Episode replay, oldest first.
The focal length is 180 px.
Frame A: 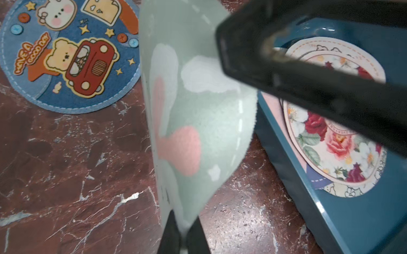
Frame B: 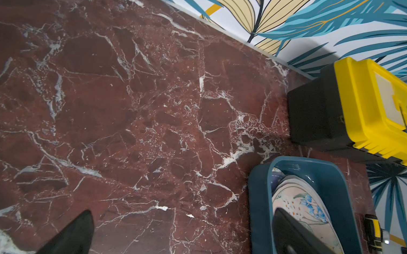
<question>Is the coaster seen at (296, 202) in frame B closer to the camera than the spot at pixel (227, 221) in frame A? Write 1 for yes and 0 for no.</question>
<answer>0</answer>
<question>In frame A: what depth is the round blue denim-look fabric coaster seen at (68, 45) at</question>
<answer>Approx. 0.210 m</answer>
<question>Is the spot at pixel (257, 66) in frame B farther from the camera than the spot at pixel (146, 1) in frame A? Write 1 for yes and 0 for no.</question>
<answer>1</answer>
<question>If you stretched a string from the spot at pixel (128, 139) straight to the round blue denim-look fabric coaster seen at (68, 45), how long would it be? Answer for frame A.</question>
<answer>Approx. 0.139 m</answer>
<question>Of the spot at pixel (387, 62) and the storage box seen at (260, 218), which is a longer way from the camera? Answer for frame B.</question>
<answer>The spot at pixel (387, 62)</answer>
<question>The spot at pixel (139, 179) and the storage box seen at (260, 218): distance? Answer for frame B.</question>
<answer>Approx. 0.222 m</answer>
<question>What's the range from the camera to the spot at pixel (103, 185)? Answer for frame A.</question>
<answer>Approx. 0.207 m</answer>
